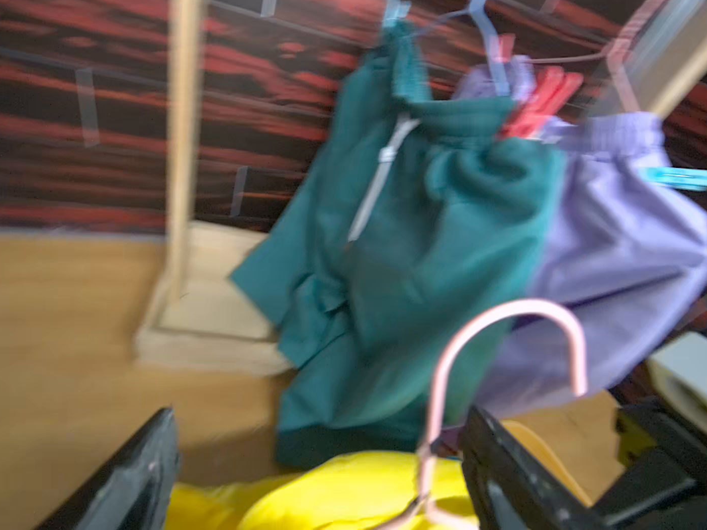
[INFO] the red clothespin at (x=559, y=84) offset above or below gripper aim (wrist camera) (centimetres): up 6.7
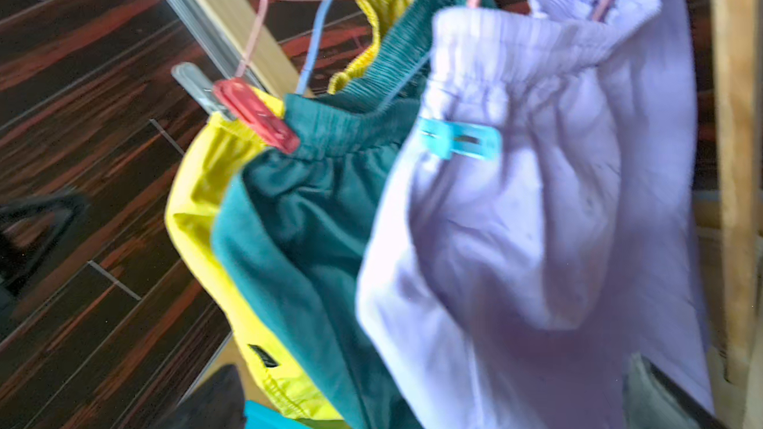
[INFO] the red plastic clothespin at (x=233, y=90) offset above or below gripper aim (wrist camera) (centimetres): up 1.6
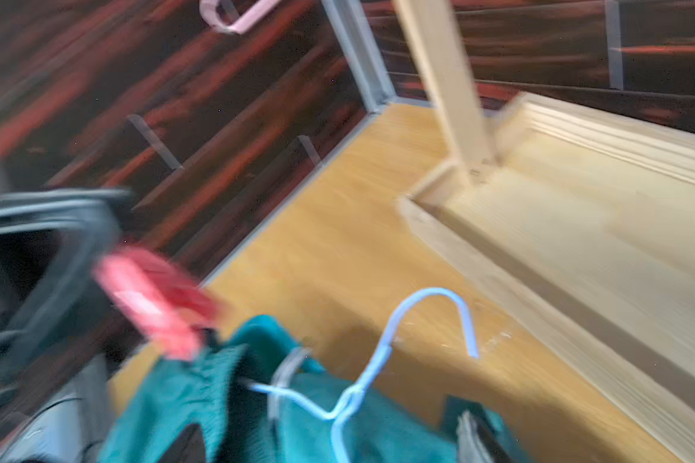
[INFO] the red clothespin offset above or below gripper aim (wrist camera) (centimetres): up 0.5
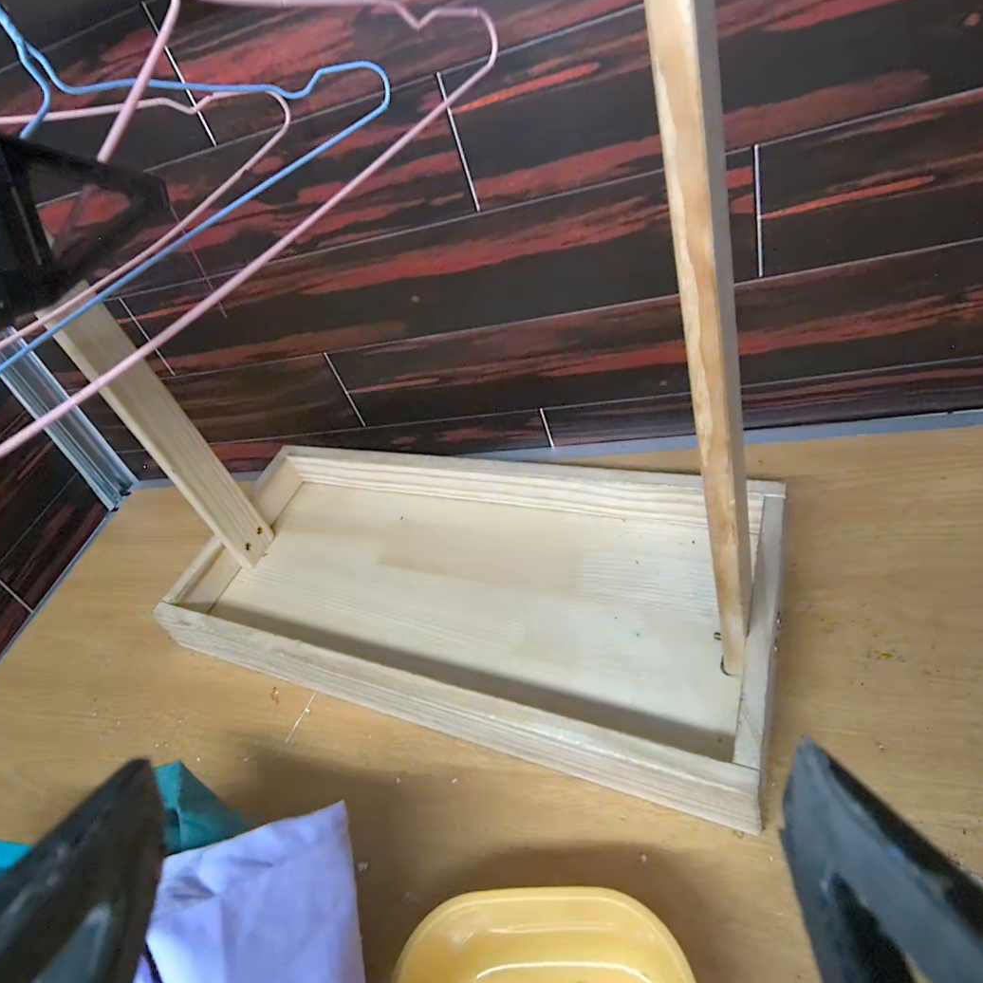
[INFO] the shallow yellow plastic tray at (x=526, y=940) offset above or below gripper aim (wrist camera) (centimetres): down 32.8
